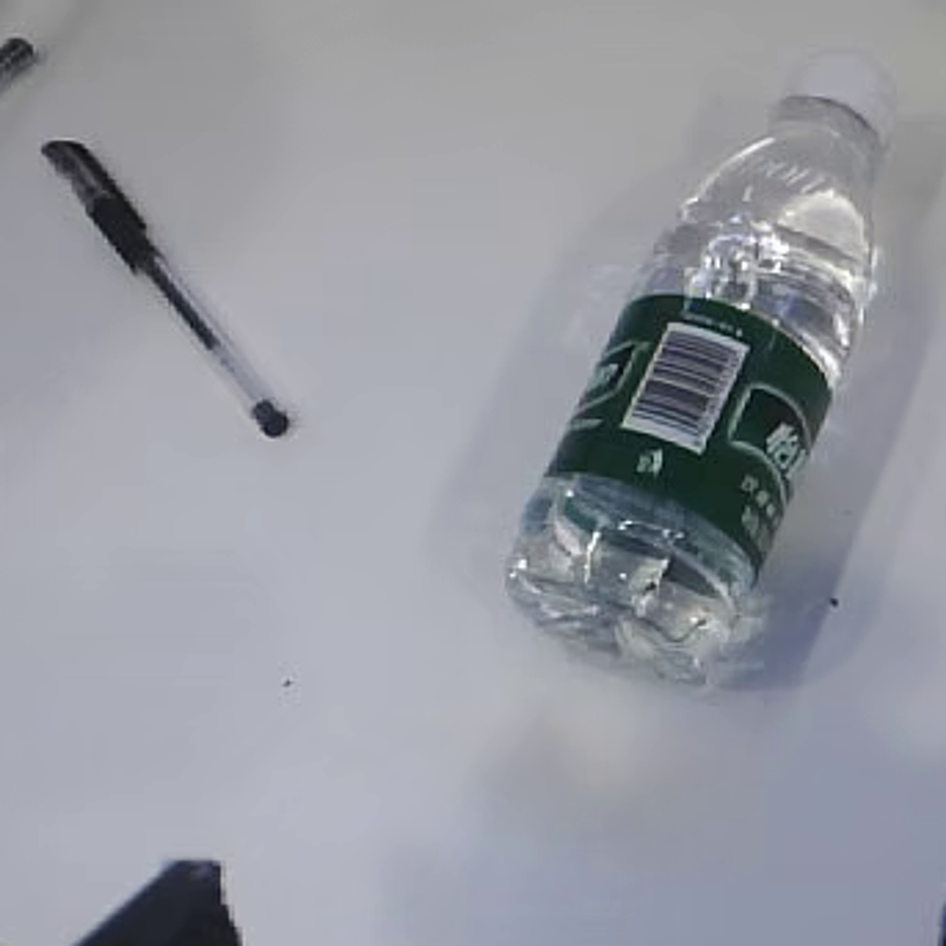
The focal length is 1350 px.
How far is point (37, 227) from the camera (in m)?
0.469
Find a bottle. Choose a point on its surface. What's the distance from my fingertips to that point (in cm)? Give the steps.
Where the fingertips would meet: pixel (579, 892), depth ≈ 12.1 cm
Bottle: pixel (652, 517), depth ≈ 31.8 cm
Ahead = object depth - fingertip depth = 31.8 - 12.1 = 19.7 cm
Right of the fingertips ≈ 1.5 cm
Down from the fingertips ≈ -4.7 cm
Straight-line distance = √(ahead² + right² + down²) = √(19.7² + 1.5² + (-4.7)²) = 20.3 cm
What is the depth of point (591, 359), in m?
0.405
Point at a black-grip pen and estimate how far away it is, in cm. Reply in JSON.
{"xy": [111, 213], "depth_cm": 45.3}
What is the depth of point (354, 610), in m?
0.388
